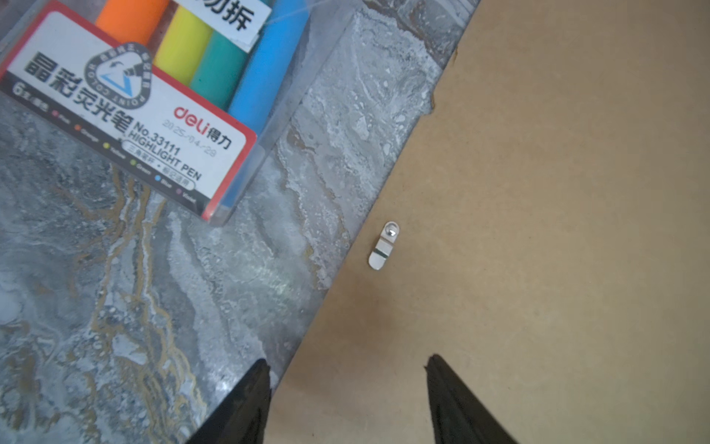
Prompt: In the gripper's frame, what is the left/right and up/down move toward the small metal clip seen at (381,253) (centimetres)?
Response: right: 1.7 centimetres, then up: 2.1 centimetres

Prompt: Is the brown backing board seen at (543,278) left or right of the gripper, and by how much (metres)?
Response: right: 0.106 metres

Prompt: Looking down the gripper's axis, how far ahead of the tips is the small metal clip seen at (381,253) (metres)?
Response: roughly 0.043 metres

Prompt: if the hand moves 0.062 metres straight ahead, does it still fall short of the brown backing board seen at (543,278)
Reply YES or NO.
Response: NO

